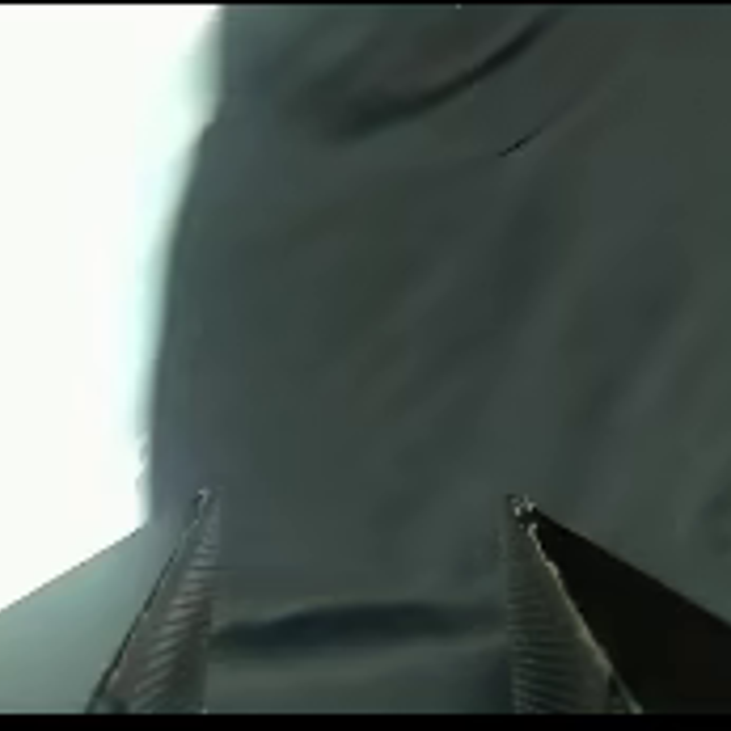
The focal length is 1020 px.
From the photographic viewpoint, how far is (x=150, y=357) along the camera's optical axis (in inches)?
10.52

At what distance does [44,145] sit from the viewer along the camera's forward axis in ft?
0.749

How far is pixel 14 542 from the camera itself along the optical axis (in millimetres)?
277

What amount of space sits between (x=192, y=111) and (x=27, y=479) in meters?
0.106

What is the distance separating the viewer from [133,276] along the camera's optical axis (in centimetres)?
25.3

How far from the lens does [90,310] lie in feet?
0.831

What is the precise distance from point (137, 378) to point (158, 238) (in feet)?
0.131

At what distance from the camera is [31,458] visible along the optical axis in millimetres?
266

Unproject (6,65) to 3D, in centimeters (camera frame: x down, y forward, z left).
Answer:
(-6.4, 21.7, 7.6)

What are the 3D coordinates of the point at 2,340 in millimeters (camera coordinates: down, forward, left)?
(-6, 246, 88)

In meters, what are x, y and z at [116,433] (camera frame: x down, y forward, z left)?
(0.018, 0.275, 0.067)

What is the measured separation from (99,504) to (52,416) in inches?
1.35

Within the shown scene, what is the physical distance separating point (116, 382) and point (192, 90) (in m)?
0.079

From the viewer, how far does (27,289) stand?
0.243 m

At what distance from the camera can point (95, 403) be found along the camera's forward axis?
26.7cm

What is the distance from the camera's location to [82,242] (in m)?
0.244

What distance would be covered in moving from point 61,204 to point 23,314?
0.096 ft

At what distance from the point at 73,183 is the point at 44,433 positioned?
0.223ft
